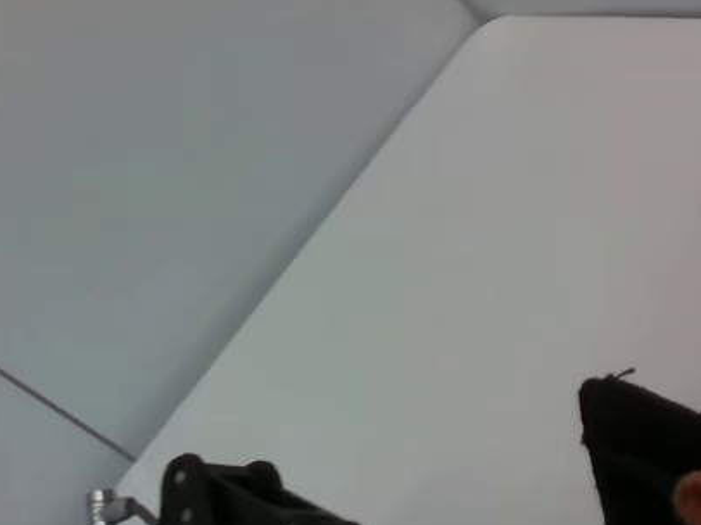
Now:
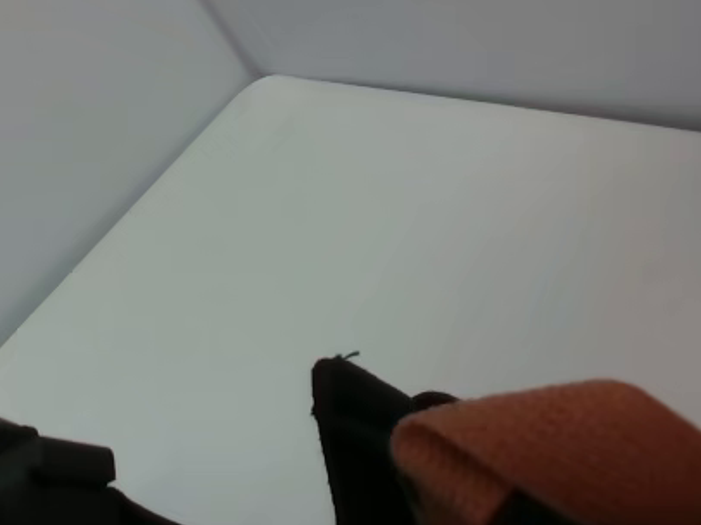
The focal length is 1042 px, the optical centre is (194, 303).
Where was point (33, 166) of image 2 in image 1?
[249, 148]
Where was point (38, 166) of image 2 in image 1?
[254, 148]
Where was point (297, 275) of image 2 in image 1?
[544, 248]
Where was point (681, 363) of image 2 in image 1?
out of view
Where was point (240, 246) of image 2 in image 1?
[476, 216]
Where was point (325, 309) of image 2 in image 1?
[580, 287]
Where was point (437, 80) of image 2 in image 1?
[698, 9]
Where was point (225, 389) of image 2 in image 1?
[470, 379]
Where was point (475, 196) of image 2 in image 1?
out of view
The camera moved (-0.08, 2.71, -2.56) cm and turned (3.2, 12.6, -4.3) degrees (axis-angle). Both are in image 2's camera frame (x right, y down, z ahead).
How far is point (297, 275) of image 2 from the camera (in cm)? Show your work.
Same point in image 1: (544, 248)
Lens distortion: small
Corrected for the turn = (544, 248) rotated by (-3.2, -12.6, 4.3) degrees = (304, 324)
Parallax in y = 324 - 275 = 49 px
Pixels from centre = 324 - 303 = 21 px
Depth = (focal length * move down - pixels from centre * move ahead) / parallax = (1042 * 2.71 - 21 * (-2.56)) / 49 = (2823.82 - (-53.76)) / 49 = 2877.58 / 49 = 58.7 cm
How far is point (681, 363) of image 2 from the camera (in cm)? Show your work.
Same point in image 1: out of view, so can't triangulate
Depth by eye: about 41.0 cm
